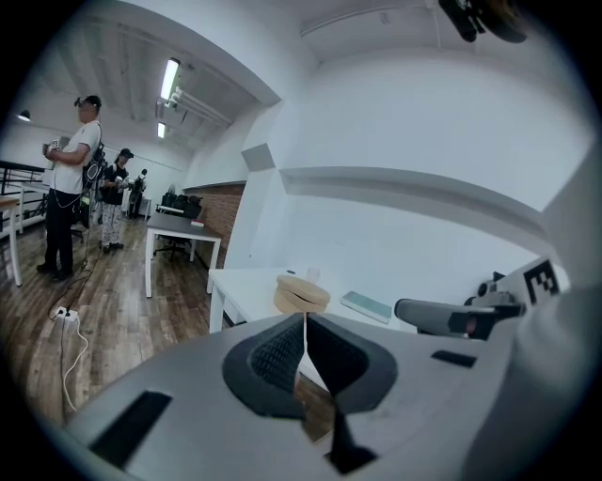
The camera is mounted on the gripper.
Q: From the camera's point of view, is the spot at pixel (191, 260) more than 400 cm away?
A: Nope.
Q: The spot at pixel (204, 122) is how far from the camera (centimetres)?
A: 253.2 cm.
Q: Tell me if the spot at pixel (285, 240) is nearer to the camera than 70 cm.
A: Nope.
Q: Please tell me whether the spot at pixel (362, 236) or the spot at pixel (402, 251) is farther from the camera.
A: The spot at pixel (362, 236).
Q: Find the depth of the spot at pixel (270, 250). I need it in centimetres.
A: 119.9 cm.
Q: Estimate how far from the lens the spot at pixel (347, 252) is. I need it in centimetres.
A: 83.5 cm.
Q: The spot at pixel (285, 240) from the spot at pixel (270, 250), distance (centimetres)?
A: 17.6 cm.
